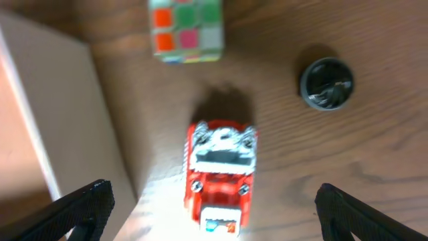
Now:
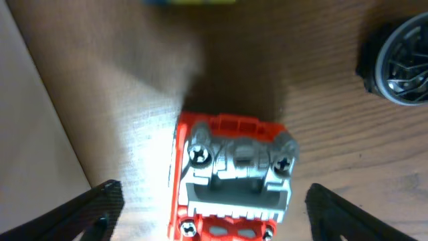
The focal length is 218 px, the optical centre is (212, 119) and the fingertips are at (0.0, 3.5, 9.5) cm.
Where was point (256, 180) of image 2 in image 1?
[233, 153]
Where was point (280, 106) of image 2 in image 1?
[252, 119]
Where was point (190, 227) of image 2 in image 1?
[197, 185]
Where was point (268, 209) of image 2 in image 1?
[240, 168]
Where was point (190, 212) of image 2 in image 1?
[197, 174]
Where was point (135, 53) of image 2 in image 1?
[162, 92]
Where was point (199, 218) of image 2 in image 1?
[202, 176]
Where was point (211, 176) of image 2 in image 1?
[207, 151]
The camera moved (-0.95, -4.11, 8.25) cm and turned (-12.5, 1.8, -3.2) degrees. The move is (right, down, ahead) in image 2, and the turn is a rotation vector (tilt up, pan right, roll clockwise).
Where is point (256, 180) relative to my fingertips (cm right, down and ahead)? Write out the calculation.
In image 1: (233, 153)
Lens distortion: small
Corrected for the turn = (233, 153) rotated by (12.5, -1.8, 3.2) degrees = (225, 106)
Disparity in y = 106 - 180 = -74 px
Pixels from centre = 106 - 119 = -13 px
Depth = (focal length * move down - pixels from centre * move ahead) / disparity = (218 * (-4.11) - (-13) * 8.25) / (-74) = (-895.98 - (-107.25)) / (-74) = -788.73 / (-74) = 10.7 cm
Right of the camera = (x - centre x) * depth / focal length = (256 - 212) * 10.7 / 218 = 2.2 cm
Down from the camera = (y - centre y) * depth / focal length = (180 - 119) * 10.7 / 218 = 3.0 cm
Offset = (right, down, depth) - fingertips = (2.2, 3.0, 10.7) - (0.0, 3.5, 9.5) = (2.2, -0.5, 1.2) cm
Between the fingers? maybe
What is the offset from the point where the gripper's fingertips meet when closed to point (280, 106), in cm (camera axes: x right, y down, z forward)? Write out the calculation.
In image 1: (252, 119)
Lens distortion: small
Corrected for the turn = (252, 119) rotated by (12.5, -1.8, 3.2) degrees = (247, 73)
Disparity in x = 247 - 280 = -33 px
Pixels from centre = 247 - 212 = 35 px
Depth = (focal length * move right - pixels from centre * move ahead) / disparity = (218 * (-0.95) - 35 * 8.25) / (-33) = (-207.1 - 288.75) / (-33) = -495.85 / (-33) = 15.0 cm
Right of the camera = (x - centre x) * depth / focal length = (280 - 212) * 15.0 / 218 = 4.7 cm
Down from the camera = (y - centre y) * depth / focal length = (106 - 119) * 15.0 / 218 = -0.9 cm
Offset = (right, down, depth) - fingertips = (4.7, -0.9, 15.0) - (0.0, 3.5, 9.5) = (4.7, -4.4, 5.5) cm
Between the fingers? no
